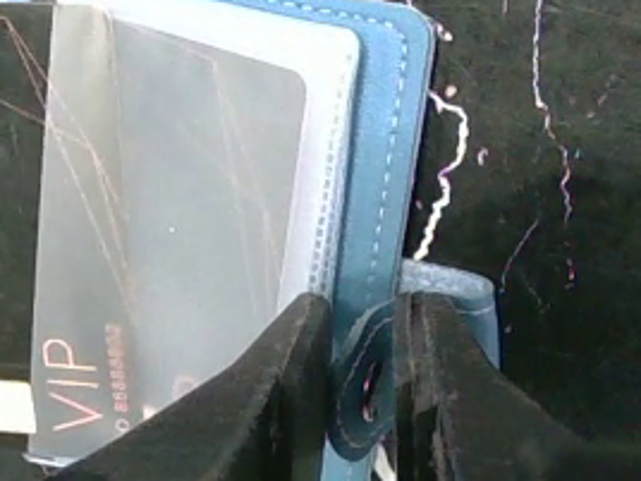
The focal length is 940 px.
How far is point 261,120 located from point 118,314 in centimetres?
4.6

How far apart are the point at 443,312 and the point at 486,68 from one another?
0.037 m

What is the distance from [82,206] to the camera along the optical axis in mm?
163

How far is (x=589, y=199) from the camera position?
137mm

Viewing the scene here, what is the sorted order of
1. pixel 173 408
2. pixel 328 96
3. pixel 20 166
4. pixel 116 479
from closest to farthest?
pixel 116 479 < pixel 173 408 < pixel 328 96 < pixel 20 166

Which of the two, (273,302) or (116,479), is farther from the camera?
(273,302)

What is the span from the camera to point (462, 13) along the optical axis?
0.445ft

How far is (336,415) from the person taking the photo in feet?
0.518

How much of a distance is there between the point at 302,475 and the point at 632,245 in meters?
0.064

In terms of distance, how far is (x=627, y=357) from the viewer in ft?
0.468

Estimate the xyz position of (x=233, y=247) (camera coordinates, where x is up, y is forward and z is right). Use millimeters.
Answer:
(-1, 157, -14)

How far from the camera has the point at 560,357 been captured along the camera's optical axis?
14.8cm

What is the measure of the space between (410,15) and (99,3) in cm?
5.2

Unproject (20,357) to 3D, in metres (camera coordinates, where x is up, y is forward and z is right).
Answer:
(-0.021, 0.178, -0.054)

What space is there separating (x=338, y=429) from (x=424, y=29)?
0.068 metres

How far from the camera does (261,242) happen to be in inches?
6.08

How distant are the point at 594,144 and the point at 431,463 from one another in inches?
2.65

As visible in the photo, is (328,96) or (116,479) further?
(328,96)

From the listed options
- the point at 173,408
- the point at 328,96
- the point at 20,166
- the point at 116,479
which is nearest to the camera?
the point at 116,479

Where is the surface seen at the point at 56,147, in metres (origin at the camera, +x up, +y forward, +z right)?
(0.016, 0.160, -0.043)

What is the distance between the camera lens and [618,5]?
126mm

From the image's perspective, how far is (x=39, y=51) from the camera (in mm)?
155

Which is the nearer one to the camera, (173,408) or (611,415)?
(173,408)
